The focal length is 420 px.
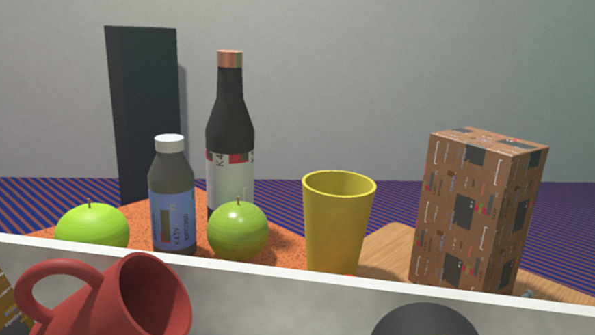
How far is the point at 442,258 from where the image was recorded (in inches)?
16.54

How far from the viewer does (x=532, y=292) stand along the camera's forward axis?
44.1cm

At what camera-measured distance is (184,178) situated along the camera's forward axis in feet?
1.49

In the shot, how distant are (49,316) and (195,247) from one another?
222 mm

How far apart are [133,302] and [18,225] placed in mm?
2556

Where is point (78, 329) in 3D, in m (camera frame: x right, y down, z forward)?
(-0.137, 0.102, 0.262)

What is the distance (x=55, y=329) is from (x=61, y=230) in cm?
17.9

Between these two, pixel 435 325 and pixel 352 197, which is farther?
pixel 352 197

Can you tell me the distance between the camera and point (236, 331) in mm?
352

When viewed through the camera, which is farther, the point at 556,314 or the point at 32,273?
the point at 556,314

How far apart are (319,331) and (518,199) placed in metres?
0.21

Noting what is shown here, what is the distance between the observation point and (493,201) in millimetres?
365

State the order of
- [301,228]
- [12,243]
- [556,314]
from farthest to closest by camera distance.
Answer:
[301,228] → [12,243] → [556,314]

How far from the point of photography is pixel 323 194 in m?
0.40

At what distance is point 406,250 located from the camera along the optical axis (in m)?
0.53

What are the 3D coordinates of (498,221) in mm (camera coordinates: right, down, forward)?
(177, 47, 366)

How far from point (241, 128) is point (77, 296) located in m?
0.26

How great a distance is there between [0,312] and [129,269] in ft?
0.28

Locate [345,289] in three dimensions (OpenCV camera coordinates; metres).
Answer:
(0.037, 0.095, 0.323)

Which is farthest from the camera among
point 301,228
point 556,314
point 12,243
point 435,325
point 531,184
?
point 301,228

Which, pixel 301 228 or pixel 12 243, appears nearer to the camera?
pixel 12 243

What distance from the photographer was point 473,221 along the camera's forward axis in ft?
1.26

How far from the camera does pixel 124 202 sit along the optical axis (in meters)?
2.60
